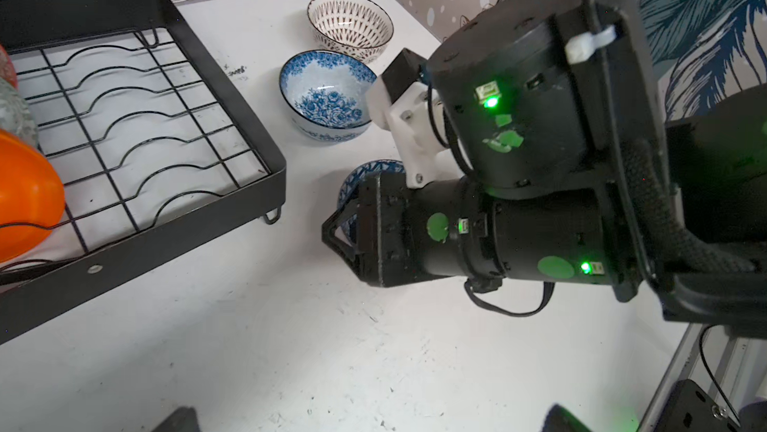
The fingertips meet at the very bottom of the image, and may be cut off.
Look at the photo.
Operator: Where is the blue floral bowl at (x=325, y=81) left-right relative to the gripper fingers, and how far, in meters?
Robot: Left 0.046 meters.
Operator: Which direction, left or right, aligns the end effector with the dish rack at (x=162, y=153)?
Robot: Left.
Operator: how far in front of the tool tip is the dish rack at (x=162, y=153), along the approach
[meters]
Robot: 0.274 meters.
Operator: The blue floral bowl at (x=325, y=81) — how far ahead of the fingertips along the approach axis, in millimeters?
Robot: 405 millimeters.
